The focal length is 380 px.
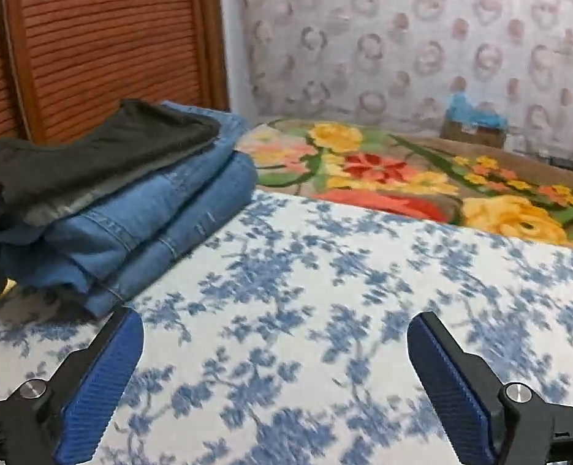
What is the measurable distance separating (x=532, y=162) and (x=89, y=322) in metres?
1.438

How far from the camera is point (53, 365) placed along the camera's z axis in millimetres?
258

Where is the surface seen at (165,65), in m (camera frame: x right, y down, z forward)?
(-0.378, -0.521, 1.061)

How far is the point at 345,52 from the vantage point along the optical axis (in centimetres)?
189.0

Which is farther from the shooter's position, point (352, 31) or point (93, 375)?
point (352, 31)

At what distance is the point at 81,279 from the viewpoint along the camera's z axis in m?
0.280

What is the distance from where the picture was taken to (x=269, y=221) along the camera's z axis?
42.3 cm

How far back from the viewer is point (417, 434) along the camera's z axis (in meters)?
0.212

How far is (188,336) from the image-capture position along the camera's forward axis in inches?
11.49

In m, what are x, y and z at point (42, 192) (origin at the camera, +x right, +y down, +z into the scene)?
(-0.184, -0.028, 0.242)

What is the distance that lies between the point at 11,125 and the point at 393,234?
33.08 inches

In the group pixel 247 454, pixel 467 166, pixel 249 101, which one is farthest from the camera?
pixel 249 101

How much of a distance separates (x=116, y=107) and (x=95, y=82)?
0.106 meters

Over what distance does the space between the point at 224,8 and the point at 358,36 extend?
2.705ft

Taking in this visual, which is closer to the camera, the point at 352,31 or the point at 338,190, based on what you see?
the point at 338,190

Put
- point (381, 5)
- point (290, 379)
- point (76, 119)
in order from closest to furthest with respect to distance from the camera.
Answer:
point (290, 379), point (76, 119), point (381, 5)

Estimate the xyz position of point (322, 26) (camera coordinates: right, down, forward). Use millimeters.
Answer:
(207, -1130, 1849)

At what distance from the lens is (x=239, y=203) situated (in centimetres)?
43.1

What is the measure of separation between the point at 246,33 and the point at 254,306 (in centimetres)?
214.6

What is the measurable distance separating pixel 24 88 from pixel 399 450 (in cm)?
91.2

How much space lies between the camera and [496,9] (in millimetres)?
1424

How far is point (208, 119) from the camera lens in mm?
371

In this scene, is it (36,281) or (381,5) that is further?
(381,5)
